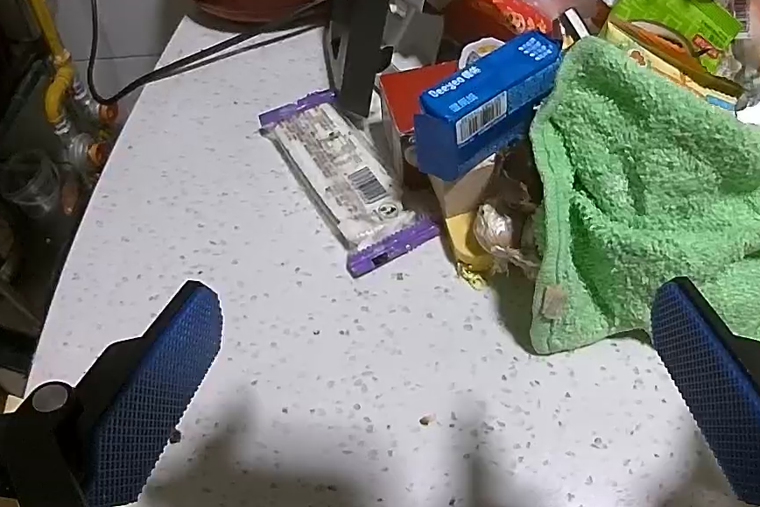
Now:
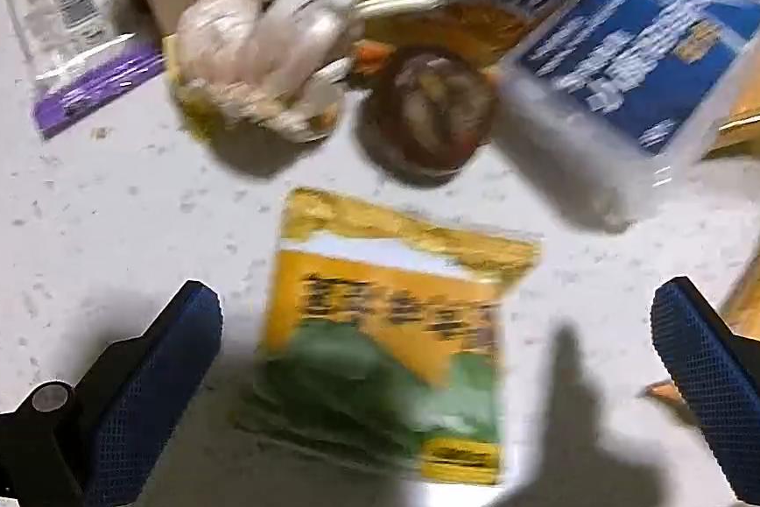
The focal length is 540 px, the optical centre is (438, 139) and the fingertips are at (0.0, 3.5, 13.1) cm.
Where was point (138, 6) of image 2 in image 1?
[411, 187]
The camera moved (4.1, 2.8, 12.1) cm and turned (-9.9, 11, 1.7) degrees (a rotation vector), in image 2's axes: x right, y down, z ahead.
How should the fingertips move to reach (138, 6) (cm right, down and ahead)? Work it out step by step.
In image 1: (411, 187)
Lens distortion: too large to triangulate
Estimated depth ≈ 17.3 cm
Right of the camera ≈ -11.1 cm
Down from the camera ≈ -4.9 cm
From the fingertips = (right, down, depth) - fingertips = (-11.1, -4.9, 17.3) - (0.0, 3.5, 13.1) = (-11.1, -8.4, 4.2) cm
Between the fingers? no
